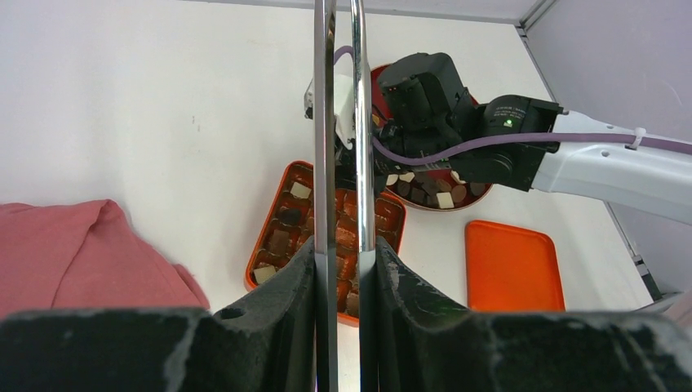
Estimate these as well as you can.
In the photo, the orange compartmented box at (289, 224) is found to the left of the gripper.
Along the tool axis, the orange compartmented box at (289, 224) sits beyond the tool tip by 191 millimetres.
